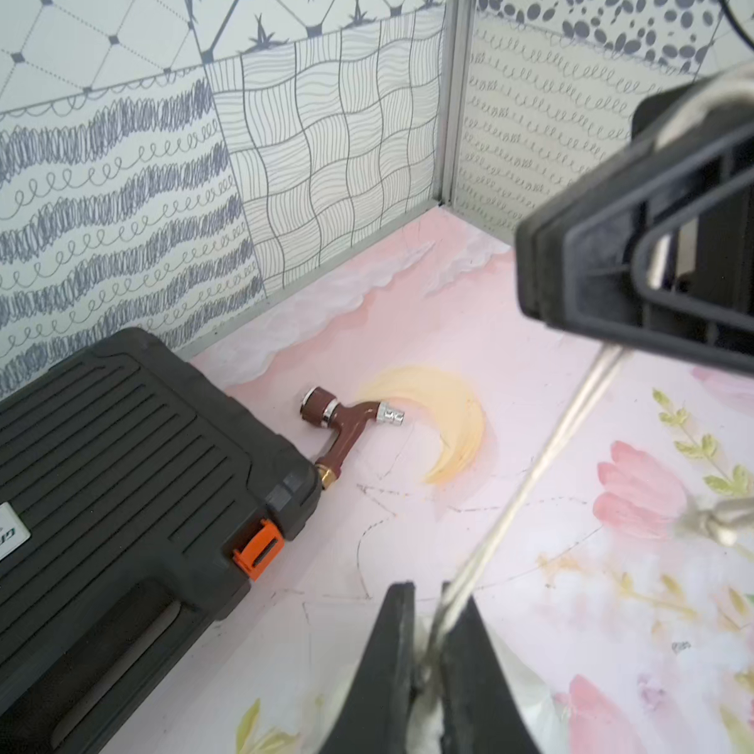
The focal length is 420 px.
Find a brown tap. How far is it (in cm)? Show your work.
Pixel: (324, 412)
Endpoints: (310, 390), (356, 441)
Span in pixels = sqrt((356 - 310)^2 + (441 - 390)^2) = 69 px
Real span: about 7.1 cm
Distance from the camera = focal length * real span / span in pixels = 420 * 7.1 / 69 = 43.2 cm
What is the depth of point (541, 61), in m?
0.599
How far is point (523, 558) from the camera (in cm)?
40.1
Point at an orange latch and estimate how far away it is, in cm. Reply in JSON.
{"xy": [253, 558], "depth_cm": 33.6}
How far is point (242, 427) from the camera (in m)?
0.378
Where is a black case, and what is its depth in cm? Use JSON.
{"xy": [139, 472], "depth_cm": 34.6}
